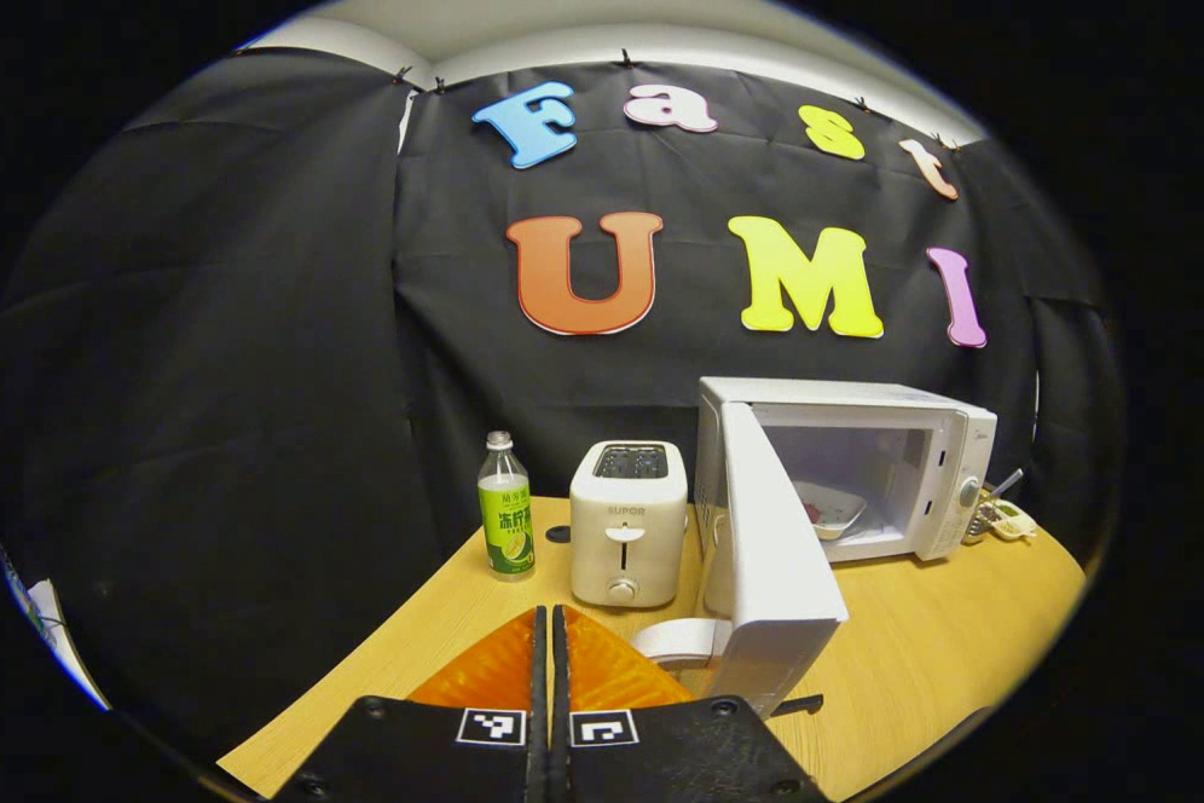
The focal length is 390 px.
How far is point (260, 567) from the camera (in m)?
0.473
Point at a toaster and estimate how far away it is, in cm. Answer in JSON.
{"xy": [627, 523], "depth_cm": 34.3}
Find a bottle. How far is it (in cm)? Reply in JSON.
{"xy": [505, 508], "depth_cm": 40.1}
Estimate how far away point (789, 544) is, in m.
0.117
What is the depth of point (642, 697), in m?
0.078
